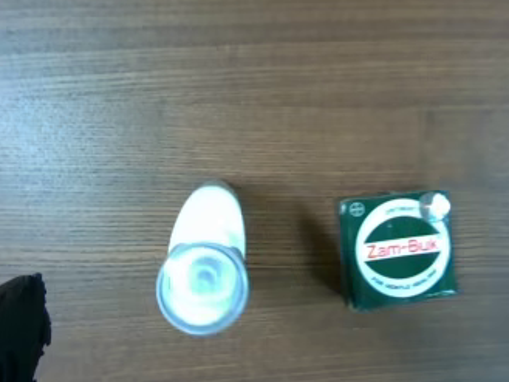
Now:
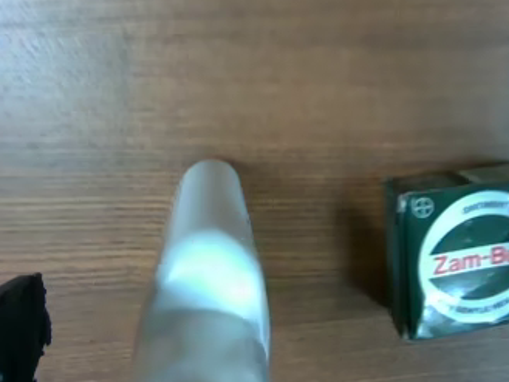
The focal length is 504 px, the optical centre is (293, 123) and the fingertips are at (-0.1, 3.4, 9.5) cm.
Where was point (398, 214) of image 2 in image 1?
[341, 215]
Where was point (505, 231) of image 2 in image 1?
[416, 228]
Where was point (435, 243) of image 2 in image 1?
[366, 235]
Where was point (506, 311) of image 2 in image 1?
[423, 289]
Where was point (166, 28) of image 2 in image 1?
[188, 96]
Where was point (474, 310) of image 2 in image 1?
[399, 286]
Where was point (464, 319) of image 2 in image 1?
[393, 293]
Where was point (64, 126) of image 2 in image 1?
[118, 158]
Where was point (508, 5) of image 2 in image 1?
[413, 79]
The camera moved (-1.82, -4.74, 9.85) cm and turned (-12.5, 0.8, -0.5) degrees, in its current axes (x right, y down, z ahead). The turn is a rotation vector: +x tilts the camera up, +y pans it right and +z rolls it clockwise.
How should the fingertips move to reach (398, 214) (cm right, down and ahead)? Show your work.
Same point in image 1: (341, 215)
Lens distortion: small
Corrected for the turn = (341, 215) rotated by (12.5, -0.8, 0.5) degrees = (333, 104)
Parallax in y = 104 - 214 = -110 px
Pixels from centre = 104 - 123 = -19 px
Depth = (focal length * move down - pixels from centre * move ahead) / parallax = (504 * (-4.74) - (-19) * 9.85) / (-110) = (-2388.96 - (-187.15)) / (-110) = -2201.81 / (-110) = 20.0 cm
Right of the camera = (x - centre x) * depth / focal length = (398 - 293) * 20.0 / 504 = 4.2 cm
Down from the camera = (y - centre y) * depth / focal length = (214 - 123) * 20.0 / 504 = 3.6 cm
Offset = (right, down, depth) - fingertips = (4.2, 3.6, 20.0) - (-0.1, 3.4, 9.5) = (4.3, 0.2, 10.5) cm
Between the fingers? no
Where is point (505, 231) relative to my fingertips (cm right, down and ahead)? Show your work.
Same point in image 1: (416, 228)
Lens distortion: small
Corrected for the turn = (416, 228) rotated by (12.5, -0.8, 0.5) degrees = (406, 117)
Parallax in y = 117 - 231 = -114 px
Pixels from centre = 117 - 123 = -6 px
Depth = (focal length * move down - pixels from centre * move ahead) / parallax = (504 * (-4.74) - (-6) * 9.85) / (-114) = (-2388.96 - (-59.1)) / (-114) = -2329.86 / (-114) = 20.4 cm
Right of the camera = (x - centre x) * depth / focal length = (505 - 293) * 20.4 / 504 = 8.6 cm
Down from the camera = (y - centre y) * depth / focal length = (231 - 123) * 20.4 / 504 = 4.4 cm
Offset = (right, down, depth) - fingertips = (8.6, 4.4, 20.4) - (-0.1, 3.4, 9.5) = (8.7, 1.0, 10.9) cm
Between the fingers? no
